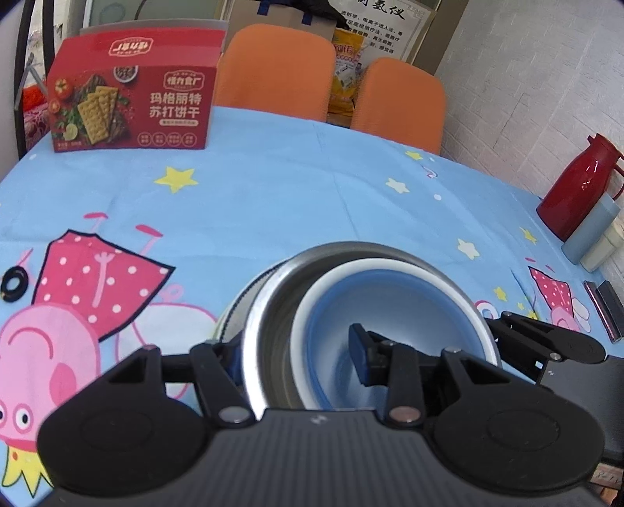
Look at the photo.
### point (544, 350) vs point (463, 182), which is further away
Answer in a sentence.
My answer is point (463, 182).

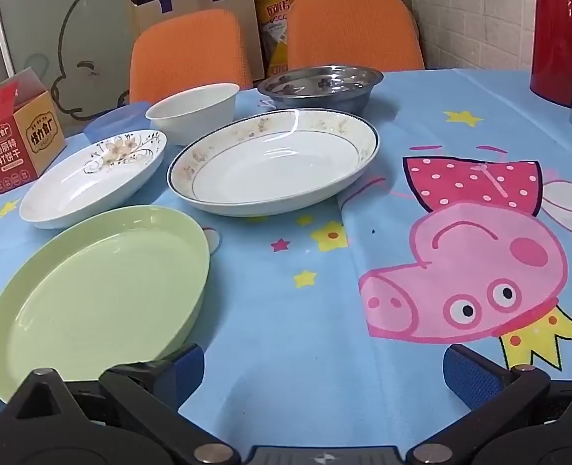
### point (389, 396) vs point (464, 243), which is further away
Answer in a sentence.
My answer is point (464, 243).

